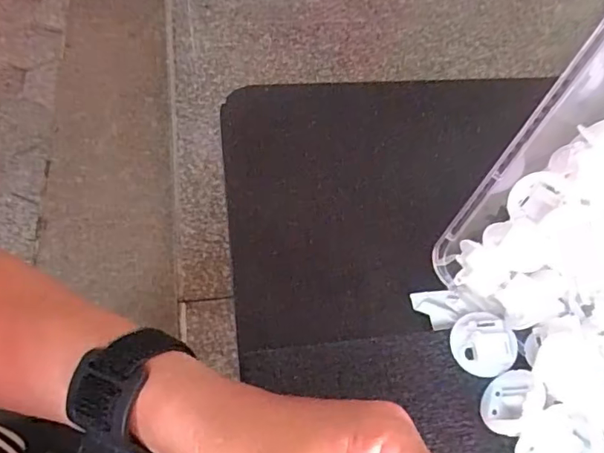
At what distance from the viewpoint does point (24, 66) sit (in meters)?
1.364

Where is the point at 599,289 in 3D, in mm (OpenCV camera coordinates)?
(151, 32, 268)

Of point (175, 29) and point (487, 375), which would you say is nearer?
point (487, 375)

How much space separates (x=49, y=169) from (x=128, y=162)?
18.1 centimetres

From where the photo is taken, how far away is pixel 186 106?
4.527 feet

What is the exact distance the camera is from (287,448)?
0.644ft

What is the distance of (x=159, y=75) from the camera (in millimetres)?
1419

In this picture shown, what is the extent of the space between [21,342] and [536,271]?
0.261 m

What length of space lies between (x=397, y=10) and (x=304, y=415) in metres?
1.610

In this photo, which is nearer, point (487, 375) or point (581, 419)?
point (581, 419)

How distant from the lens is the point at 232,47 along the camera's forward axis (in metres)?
1.546

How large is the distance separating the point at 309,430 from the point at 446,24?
5.372 feet

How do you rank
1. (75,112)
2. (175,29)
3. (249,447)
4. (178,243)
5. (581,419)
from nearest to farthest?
(249,447) < (581,419) < (178,243) < (75,112) < (175,29)

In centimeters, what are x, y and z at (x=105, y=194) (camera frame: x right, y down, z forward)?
(-45.8, -7.5, 119.9)

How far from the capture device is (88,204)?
1.184 m

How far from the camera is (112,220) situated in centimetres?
116.7

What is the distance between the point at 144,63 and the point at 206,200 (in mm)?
512

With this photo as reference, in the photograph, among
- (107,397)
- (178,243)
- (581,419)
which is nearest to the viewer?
(107,397)

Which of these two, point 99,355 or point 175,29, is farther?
point 175,29

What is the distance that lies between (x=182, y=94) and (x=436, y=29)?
2.681ft

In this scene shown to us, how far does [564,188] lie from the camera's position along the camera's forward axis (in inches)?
10.82

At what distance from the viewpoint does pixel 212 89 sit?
141.9 cm

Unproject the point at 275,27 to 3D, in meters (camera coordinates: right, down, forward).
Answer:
(-0.084, -0.615, 1.605)
